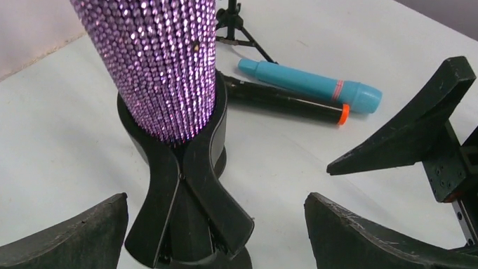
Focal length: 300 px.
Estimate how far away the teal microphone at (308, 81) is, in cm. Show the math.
Actual size ≈ 23.1 cm
Edge pixels: (242, 59), (378, 105)
Size in pixels = √((378 - 242)² + (105 - 59)²) = 144 px
Depth = focal length × actual size / size in pixels = 300 × 23.1 / 144 = 48.1 cm
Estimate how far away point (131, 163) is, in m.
0.45
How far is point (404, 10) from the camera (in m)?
0.62
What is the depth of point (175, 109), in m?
0.11
